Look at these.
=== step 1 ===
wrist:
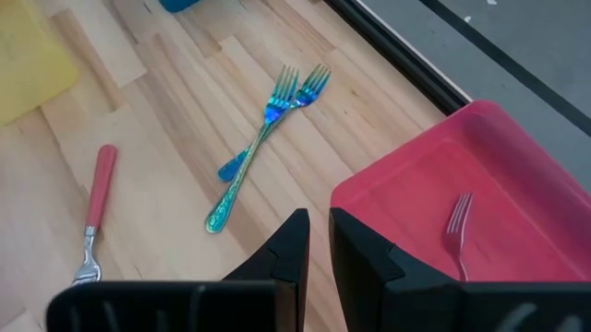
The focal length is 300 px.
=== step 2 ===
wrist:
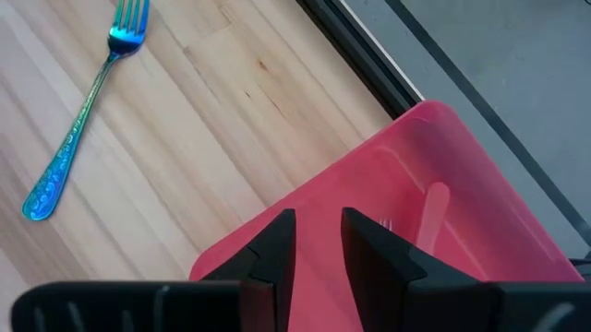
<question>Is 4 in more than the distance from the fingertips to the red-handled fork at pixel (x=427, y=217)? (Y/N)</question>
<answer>N</answer>
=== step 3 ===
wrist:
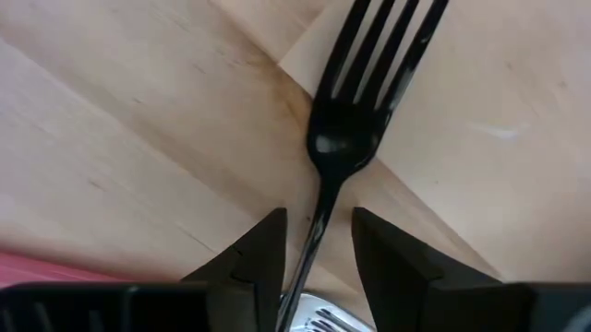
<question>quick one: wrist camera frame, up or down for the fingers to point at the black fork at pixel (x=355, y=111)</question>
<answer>up</answer>
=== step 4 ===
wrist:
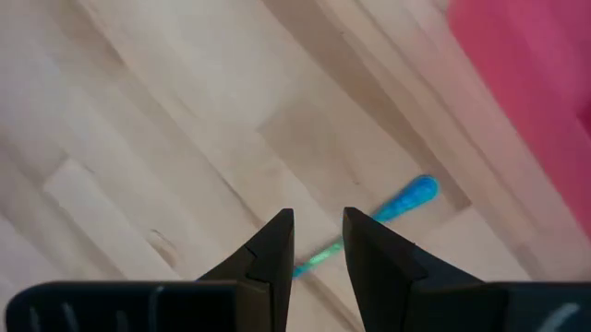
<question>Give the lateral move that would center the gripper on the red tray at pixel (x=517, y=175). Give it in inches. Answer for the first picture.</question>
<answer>right 8.3 in</answer>
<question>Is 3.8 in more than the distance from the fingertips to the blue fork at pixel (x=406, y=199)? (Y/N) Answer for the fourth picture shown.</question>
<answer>N</answer>
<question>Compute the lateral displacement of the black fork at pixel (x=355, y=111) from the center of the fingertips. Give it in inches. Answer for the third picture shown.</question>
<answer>right 0.3 in</answer>
